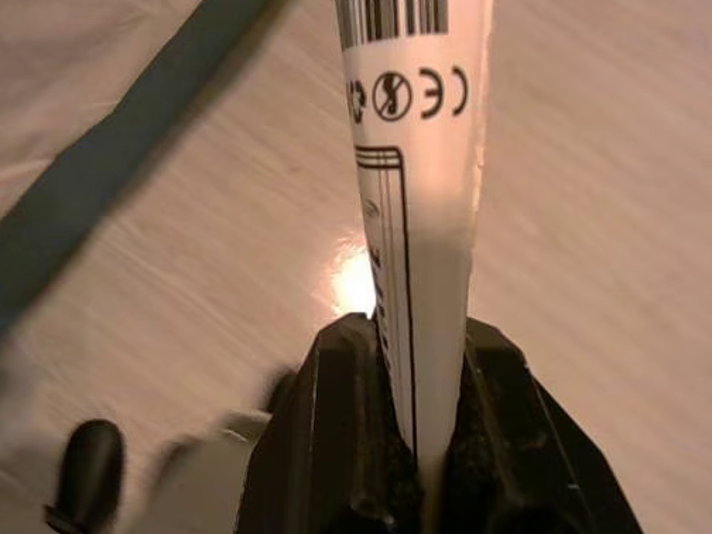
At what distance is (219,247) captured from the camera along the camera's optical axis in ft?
2.362

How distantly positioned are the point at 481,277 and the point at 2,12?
0.528m

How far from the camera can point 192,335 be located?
699mm

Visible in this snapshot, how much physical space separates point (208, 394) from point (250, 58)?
0.436m

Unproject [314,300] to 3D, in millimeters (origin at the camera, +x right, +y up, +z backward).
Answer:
(-53, -41, -713)

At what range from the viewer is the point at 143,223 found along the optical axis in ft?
2.343

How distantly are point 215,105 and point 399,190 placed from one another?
0.733 meters

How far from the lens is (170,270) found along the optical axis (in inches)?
27.97

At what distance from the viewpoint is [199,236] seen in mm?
719

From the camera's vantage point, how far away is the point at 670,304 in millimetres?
712

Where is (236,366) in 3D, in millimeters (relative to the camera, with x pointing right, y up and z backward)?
(-145, -120, -689)

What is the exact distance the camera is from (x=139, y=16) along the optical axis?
1.616 feet

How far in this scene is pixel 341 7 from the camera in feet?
0.209

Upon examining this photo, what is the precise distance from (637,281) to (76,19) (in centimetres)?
65.7

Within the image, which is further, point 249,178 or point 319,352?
point 249,178

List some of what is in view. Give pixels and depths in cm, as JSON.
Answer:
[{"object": "flat white package", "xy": [411, 141], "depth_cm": 6.0}]

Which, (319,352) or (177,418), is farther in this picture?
(177,418)
